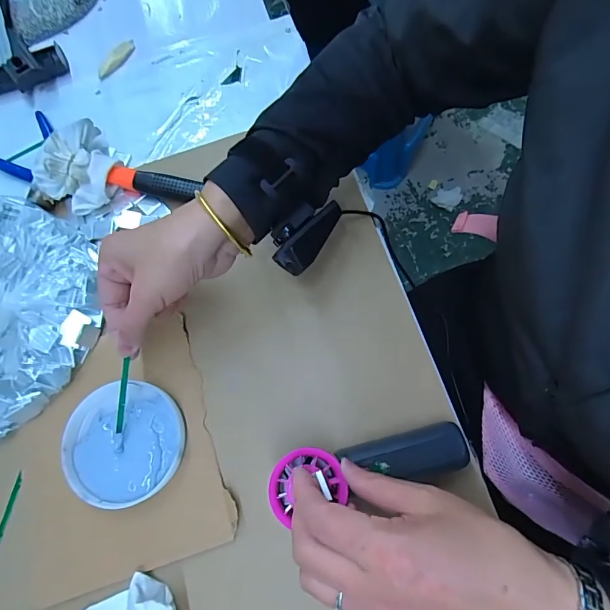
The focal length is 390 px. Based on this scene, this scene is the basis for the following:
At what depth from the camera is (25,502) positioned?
1.114 ft

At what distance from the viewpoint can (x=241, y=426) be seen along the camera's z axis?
372mm

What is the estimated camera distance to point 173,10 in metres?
0.511

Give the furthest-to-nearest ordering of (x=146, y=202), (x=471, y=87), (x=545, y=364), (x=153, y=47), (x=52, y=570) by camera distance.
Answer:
(x=153, y=47), (x=146, y=202), (x=52, y=570), (x=471, y=87), (x=545, y=364)

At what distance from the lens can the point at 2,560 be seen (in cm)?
32.5

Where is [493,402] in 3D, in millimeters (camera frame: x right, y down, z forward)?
(191, 99, 399)

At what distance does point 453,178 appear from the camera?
1.214m

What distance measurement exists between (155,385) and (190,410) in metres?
0.039

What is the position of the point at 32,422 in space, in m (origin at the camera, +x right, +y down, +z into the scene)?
(-0.248, 0.107, 0.358)

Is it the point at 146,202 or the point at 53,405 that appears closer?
the point at 53,405

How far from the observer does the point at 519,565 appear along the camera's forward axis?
0.205 meters

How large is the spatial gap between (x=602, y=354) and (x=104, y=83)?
56.4 cm

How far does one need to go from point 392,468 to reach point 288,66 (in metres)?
0.443

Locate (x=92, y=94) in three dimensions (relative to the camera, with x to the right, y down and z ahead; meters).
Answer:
(-0.256, -0.253, 0.474)

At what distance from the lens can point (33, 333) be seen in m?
0.354

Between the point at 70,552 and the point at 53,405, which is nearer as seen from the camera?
the point at 70,552

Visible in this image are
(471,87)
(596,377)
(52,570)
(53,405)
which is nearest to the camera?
(596,377)

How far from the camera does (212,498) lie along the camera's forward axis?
0.334 meters

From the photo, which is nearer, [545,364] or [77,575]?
[545,364]

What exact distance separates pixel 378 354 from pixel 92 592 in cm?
31.2

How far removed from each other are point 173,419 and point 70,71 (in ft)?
1.461

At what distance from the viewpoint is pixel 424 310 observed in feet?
1.604

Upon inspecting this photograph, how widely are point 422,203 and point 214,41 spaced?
0.864m
